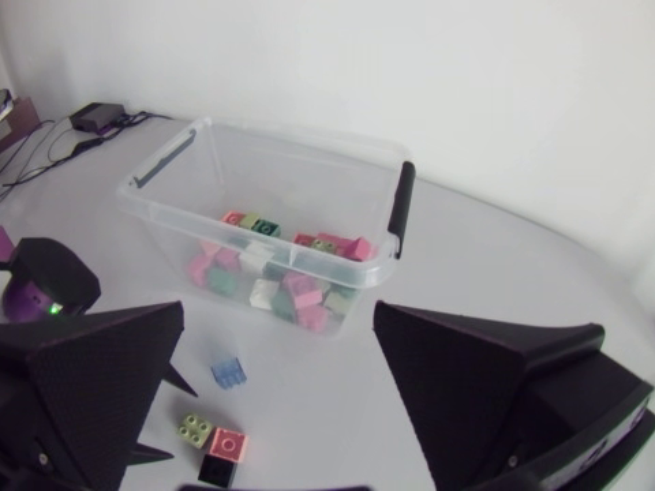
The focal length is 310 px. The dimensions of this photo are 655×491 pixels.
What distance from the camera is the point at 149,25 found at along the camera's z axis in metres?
0.553

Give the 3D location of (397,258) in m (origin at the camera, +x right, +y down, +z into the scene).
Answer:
(0.055, 0.010, 0.237)

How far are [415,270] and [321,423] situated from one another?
9.74 inches

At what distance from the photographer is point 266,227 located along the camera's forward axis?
453mm

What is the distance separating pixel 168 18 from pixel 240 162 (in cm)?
51.9

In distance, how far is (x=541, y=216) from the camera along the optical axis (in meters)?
0.521

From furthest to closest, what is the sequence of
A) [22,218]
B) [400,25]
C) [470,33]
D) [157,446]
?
[22,218]
[400,25]
[470,33]
[157,446]

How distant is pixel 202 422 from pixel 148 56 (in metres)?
0.877

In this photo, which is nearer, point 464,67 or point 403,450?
point 403,450

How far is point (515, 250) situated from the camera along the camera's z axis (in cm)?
47.3

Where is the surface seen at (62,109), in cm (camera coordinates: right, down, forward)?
(-132.5, -69.0, 103.0)

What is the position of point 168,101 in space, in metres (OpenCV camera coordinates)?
(-0.443, -0.412, 0.731)

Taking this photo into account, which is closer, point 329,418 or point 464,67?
point 329,418

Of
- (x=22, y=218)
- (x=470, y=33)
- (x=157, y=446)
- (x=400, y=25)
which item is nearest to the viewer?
(x=157, y=446)

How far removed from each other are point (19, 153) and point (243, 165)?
1.118m

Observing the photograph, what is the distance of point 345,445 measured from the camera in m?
0.281

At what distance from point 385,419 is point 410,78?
0.510 metres

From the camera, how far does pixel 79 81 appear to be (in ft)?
2.674

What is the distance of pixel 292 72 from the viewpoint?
1.797ft

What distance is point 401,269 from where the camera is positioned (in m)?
0.441

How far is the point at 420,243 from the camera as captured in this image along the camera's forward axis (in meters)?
0.475

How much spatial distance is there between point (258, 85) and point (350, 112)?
0.213 meters
